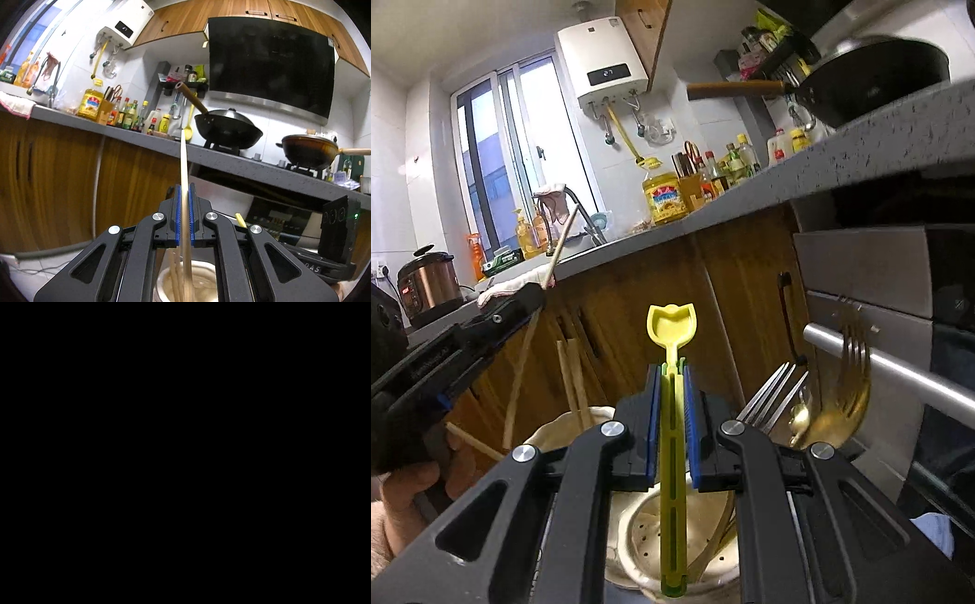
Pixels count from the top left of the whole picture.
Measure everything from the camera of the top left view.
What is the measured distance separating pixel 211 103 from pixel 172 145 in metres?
0.728

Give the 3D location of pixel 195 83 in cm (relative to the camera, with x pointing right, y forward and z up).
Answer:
(6.9, 95.1, 51.2)

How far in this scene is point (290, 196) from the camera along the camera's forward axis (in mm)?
358

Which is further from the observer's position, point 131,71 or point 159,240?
point 131,71

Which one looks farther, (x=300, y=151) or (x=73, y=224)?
(x=73, y=224)

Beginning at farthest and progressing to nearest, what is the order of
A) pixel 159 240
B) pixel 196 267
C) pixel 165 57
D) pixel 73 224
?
pixel 165 57, pixel 73 224, pixel 196 267, pixel 159 240

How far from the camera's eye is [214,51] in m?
0.765

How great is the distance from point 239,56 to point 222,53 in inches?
4.38

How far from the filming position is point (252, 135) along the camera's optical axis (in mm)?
592

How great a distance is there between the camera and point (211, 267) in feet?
0.410

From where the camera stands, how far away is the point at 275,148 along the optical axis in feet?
2.590

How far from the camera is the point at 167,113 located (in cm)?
114.7

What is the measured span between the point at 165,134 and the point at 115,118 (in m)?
0.377

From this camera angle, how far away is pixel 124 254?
0.059 metres

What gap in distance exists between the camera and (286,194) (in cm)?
37.4

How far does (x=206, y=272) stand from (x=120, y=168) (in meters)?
0.525

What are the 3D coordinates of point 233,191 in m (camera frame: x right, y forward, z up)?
(0.128, 0.358, -0.101)
